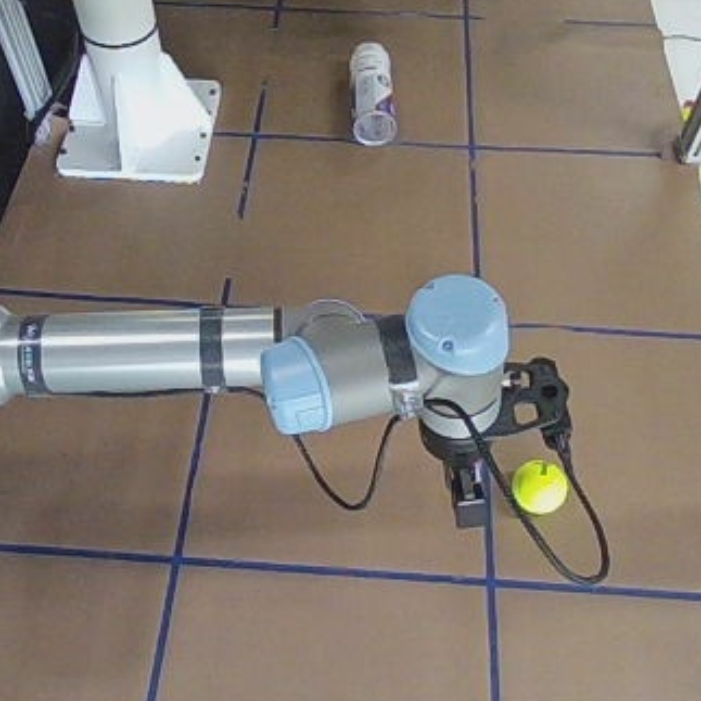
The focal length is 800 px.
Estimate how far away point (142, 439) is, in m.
1.119
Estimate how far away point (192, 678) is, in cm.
93.9
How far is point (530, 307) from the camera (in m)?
1.253
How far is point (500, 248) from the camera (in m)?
1.322
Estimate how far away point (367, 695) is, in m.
0.931
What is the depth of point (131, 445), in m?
1.115
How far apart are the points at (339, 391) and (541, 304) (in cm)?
73.2
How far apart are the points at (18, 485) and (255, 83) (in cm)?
88.8
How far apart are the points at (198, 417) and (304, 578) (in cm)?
27.9
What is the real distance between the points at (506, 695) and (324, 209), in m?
0.803
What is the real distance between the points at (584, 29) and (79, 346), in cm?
137.0
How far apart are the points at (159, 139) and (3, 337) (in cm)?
79.6
